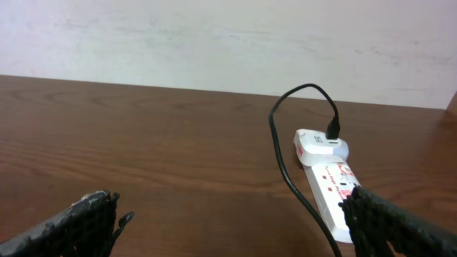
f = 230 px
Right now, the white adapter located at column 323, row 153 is 271mm from the gripper tips.
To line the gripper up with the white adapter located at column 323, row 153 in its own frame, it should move 136mm right and 100mm down.
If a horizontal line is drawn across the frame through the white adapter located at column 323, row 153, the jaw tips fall below it.
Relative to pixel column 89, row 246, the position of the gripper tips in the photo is higher.
